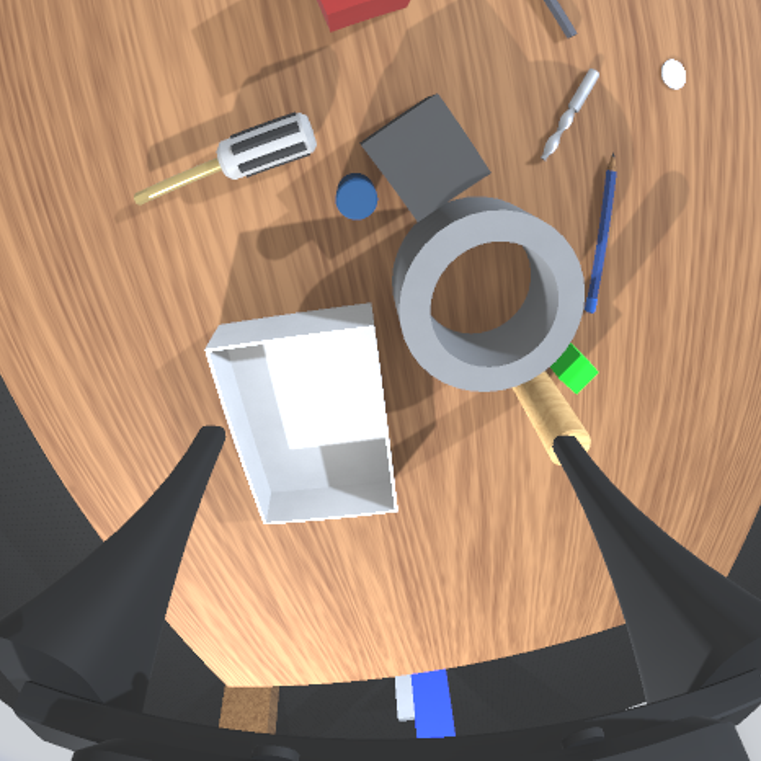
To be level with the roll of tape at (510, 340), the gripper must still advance 182 mm.
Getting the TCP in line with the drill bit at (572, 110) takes 119 mm right and 103 mm up.
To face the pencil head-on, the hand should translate 149 mm right and 24 mm up.
